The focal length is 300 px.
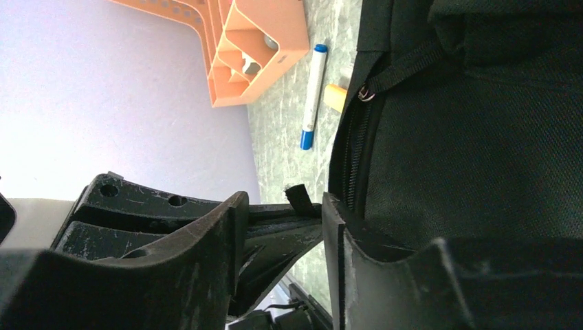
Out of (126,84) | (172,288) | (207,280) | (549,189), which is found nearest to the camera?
(172,288)

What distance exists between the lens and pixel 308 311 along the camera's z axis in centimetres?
51.6

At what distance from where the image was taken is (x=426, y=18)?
138 mm

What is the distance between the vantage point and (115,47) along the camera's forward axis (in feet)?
2.10

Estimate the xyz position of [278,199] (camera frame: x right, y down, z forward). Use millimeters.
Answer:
(-37, 74, 613)

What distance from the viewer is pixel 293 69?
439 mm

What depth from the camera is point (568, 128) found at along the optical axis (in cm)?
11.0

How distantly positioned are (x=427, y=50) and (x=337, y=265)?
10.9 cm

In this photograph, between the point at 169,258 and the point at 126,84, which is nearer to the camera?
the point at 169,258

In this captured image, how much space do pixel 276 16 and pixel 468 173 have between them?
0.31 metres

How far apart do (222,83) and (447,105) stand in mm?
501

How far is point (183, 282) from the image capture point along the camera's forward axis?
7.3 centimetres

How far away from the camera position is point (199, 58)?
705mm

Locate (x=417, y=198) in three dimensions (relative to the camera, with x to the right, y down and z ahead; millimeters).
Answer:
(64, 18, 157)

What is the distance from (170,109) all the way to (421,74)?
646 mm

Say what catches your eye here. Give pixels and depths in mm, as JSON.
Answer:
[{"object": "zipper", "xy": [350, 158], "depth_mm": 177}]

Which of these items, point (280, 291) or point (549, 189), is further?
point (280, 291)

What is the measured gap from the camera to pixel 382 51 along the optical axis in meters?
0.16
